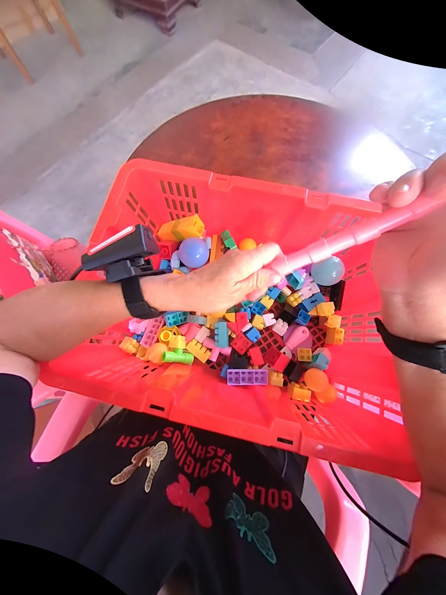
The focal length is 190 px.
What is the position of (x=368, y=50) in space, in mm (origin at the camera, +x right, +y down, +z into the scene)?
(1030, -1757, 1343)

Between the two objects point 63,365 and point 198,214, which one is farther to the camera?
point 198,214

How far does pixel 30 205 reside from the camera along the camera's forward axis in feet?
3.307

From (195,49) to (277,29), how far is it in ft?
1.970

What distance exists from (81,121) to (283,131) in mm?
1468

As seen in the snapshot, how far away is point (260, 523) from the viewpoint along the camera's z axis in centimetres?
19.3

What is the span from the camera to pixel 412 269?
150 mm

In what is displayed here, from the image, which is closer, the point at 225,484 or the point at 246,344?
the point at 225,484

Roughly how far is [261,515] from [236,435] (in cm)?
7.5

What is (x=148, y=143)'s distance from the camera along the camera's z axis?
521 mm

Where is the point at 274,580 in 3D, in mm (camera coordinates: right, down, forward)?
(40, 219, 152)

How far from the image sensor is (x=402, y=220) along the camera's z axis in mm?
152

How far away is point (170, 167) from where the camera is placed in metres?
0.303

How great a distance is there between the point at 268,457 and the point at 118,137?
1.697 m

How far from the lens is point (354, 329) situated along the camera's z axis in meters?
0.351

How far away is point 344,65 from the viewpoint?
132.3cm

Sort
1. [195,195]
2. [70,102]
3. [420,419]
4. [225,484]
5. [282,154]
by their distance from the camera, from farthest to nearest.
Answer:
[70,102] → [282,154] → [195,195] → [225,484] → [420,419]

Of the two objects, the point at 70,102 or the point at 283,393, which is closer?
the point at 283,393

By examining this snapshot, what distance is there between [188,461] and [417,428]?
0.256m

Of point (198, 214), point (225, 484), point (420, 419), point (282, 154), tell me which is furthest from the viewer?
point (282, 154)

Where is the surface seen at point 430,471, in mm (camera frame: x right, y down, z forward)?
(200, 168, 188)

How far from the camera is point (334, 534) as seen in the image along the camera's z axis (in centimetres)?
30.2

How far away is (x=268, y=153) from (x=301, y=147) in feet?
0.336
